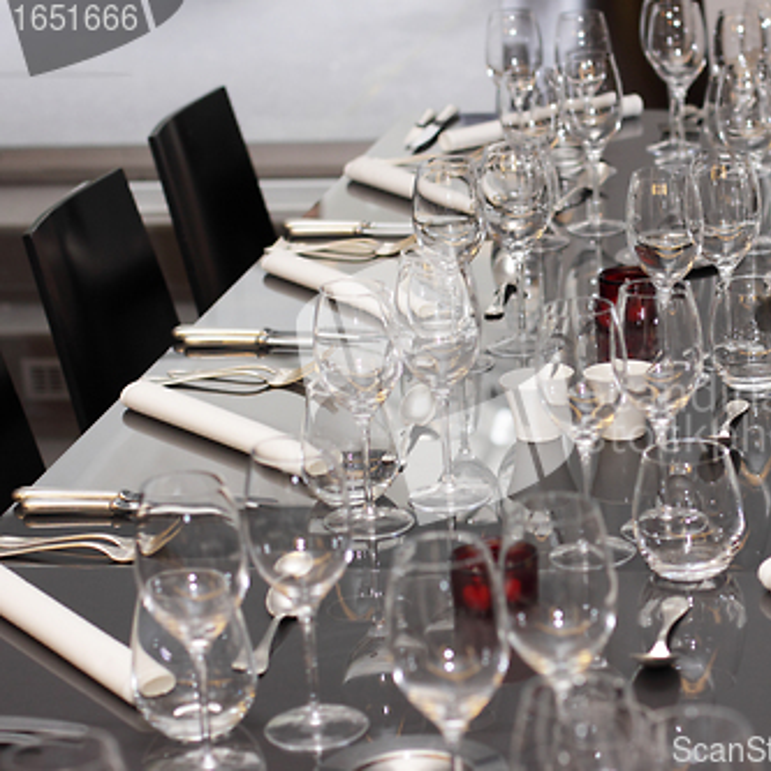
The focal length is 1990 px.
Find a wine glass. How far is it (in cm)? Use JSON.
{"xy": [299, 570], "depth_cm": 130.5}
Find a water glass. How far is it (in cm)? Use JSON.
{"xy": [688, 510], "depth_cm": 144.5}
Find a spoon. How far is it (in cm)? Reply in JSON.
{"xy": [267, 640], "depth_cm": 139.5}
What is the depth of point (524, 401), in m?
1.702
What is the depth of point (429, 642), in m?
1.190
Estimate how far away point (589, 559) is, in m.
1.226
